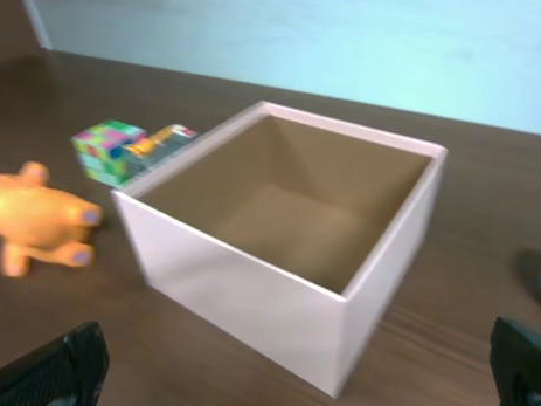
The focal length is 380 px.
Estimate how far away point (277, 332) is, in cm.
25.1
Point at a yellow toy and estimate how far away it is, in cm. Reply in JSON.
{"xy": [41, 218], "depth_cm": 32.9}
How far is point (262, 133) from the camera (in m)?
0.401
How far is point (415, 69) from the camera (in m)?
0.579
